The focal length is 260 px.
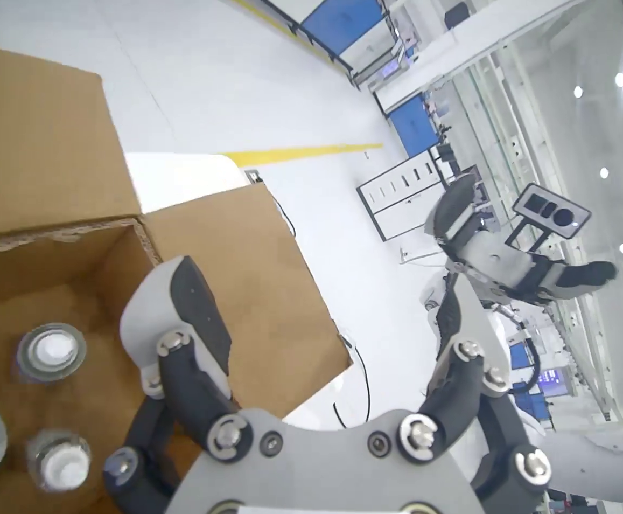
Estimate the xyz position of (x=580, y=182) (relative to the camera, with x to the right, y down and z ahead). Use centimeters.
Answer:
(511.8, -143.8, 435.6)

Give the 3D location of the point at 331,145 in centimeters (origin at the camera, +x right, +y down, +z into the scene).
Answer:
(20.4, -113.5, 261.5)

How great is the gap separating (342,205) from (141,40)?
5.601ft

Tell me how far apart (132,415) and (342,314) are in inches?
61.95

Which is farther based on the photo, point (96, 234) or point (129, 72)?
point (129, 72)

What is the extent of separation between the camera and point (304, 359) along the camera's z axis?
0.824 ft

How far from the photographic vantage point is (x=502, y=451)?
0.197ft

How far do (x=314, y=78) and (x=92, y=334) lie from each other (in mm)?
3297

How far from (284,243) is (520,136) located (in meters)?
6.207

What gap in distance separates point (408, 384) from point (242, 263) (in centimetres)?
238.8

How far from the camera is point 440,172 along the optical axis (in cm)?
235.4

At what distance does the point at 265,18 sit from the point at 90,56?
2018mm

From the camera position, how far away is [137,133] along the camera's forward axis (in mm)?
1058

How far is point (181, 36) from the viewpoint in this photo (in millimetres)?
1436

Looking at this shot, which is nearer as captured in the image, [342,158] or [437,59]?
[342,158]

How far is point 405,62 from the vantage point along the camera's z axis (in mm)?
4238

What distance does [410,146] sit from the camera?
15.924ft

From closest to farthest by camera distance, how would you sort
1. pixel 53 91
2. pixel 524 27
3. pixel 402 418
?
pixel 402 418 → pixel 53 91 → pixel 524 27

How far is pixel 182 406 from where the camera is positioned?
0.065m

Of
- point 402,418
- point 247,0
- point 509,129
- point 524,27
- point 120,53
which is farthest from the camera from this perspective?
point 509,129

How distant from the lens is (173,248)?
0.714ft

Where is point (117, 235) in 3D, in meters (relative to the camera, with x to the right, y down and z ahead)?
(-0.166, -0.019, 0.223)

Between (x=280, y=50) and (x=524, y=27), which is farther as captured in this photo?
(x=524, y=27)
